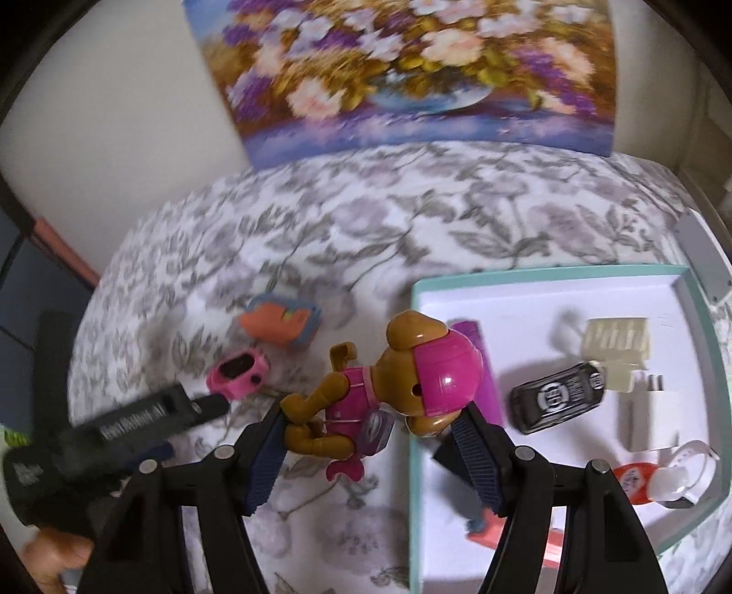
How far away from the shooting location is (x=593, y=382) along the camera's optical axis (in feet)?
0.446

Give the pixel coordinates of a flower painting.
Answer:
[412,69]

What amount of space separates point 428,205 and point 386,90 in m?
0.191

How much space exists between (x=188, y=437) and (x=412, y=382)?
0.803ft

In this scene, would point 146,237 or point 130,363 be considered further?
point 146,237

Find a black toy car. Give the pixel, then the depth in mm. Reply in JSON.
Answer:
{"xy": [556, 398], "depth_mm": 135}

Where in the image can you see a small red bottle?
(636, 480)

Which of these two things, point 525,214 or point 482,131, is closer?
point 525,214

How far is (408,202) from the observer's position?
0.887ft

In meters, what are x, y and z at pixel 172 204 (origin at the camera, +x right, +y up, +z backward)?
(-0.459, 0.271, -0.489)

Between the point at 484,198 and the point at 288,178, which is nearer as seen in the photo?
the point at 484,198

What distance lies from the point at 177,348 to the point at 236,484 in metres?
0.276

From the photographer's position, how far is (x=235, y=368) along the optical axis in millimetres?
207

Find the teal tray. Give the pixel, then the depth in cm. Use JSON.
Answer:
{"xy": [549, 275], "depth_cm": 17.7}

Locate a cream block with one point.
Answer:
(618, 343)

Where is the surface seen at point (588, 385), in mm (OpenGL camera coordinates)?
(135, -40, -134)

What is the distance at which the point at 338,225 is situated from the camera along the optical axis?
10.90 inches

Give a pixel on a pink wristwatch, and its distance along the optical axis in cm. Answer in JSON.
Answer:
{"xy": [238, 370], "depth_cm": 20.4}

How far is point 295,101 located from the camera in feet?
0.997

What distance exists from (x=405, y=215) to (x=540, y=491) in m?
0.259

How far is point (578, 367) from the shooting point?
147 mm

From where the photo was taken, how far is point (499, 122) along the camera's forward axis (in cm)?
27.9

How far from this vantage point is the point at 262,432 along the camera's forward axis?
87mm
